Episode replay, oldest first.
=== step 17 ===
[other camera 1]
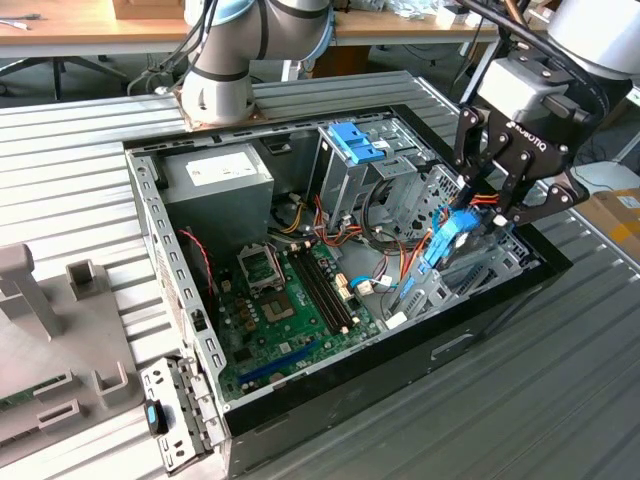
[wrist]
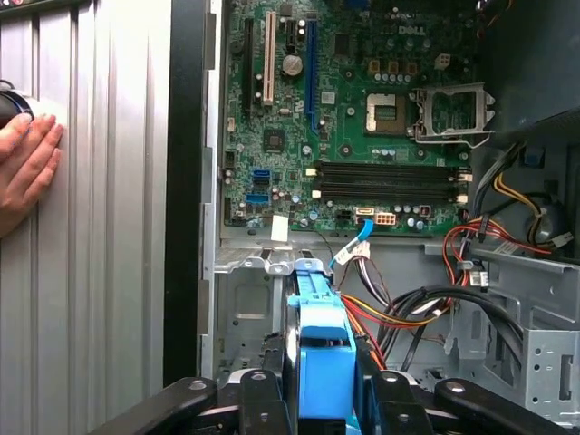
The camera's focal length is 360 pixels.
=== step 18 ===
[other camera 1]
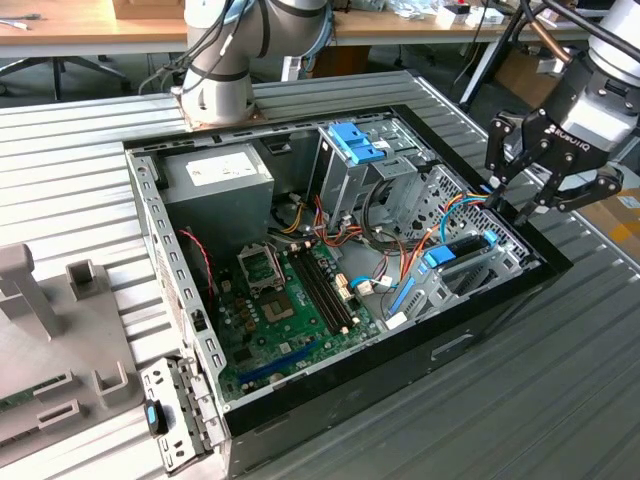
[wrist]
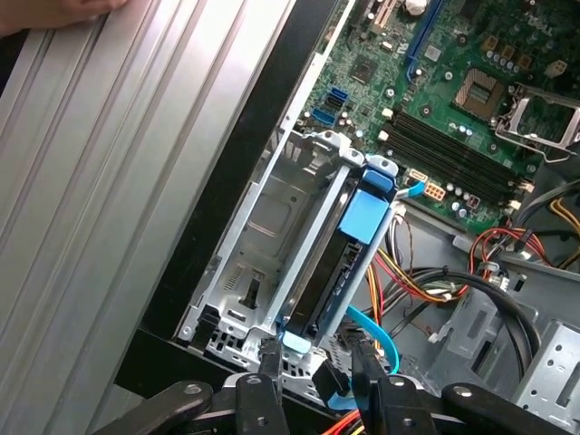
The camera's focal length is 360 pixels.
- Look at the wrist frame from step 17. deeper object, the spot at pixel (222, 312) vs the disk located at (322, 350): the spot at pixel (222, 312)
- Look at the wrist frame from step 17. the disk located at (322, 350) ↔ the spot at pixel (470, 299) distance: 21 centimeters
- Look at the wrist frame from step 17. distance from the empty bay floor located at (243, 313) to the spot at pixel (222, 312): 2 centimeters
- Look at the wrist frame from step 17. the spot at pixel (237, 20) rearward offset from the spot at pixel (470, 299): 6 centimeters
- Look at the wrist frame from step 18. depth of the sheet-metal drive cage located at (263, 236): 36 centimeters
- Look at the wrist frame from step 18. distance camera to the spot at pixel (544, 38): 34 centimeters
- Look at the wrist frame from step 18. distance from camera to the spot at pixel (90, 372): 37 centimeters
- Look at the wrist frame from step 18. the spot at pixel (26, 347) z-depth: 36 centimeters
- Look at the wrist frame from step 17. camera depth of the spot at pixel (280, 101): 35 centimeters
